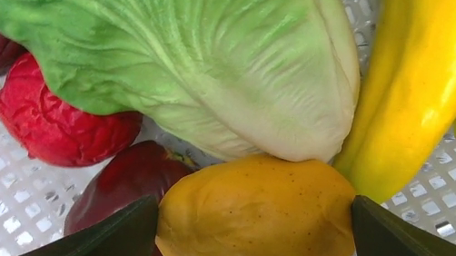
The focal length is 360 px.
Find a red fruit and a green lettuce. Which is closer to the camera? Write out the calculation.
Red fruit: at (63, 136), depth ≈ 16.4 cm
Green lettuce: at (218, 36), depth ≈ 11.5 cm
Depths: 11.5 < 16.4
Closer to the camera: green lettuce
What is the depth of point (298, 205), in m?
0.129
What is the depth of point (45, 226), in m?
0.263
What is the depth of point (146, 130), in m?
0.198
